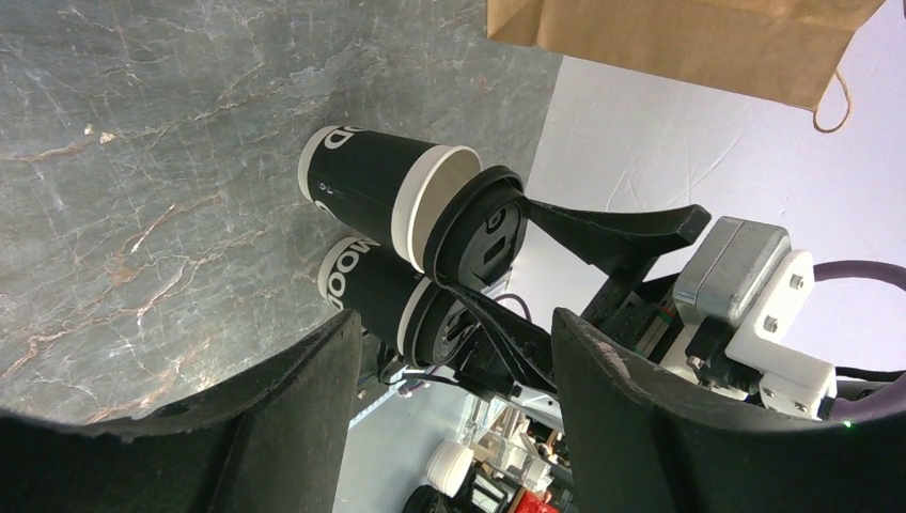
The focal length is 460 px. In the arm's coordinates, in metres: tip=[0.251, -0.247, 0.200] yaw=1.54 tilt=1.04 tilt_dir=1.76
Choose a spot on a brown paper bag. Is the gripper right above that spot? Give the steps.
Brown paper bag: at (760, 48)
Where the gripper would land: (120, 168)
Error right in the picture ≈ 0.382 m
Error up in the picture ≈ 0.001 m
Picture right, in the arm's axes = (cos(yaw), sin(yaw)) = (cos(1.54), sin(1.54)) = (0.031, 1.000)
Picture up, in the arm's axes = (-sin(yaw), cos(yaw)) = (-1.000, 0.031)
Move = error right × picture right + error up × picture up = 0.382 × (0.031, 1.000) + 0.001 × (-1.000, 0.031) = (0.011, 0.382) m
Goal = tip + move = (0.251, -0.247) + (0.011, 0.382) = (0.262, 0.135) m
Length of the move = √(0.011² + 0.382²) = 0.382 m
Lined up (within 0.02 m)? 0.382 ≥ 0.02, so no
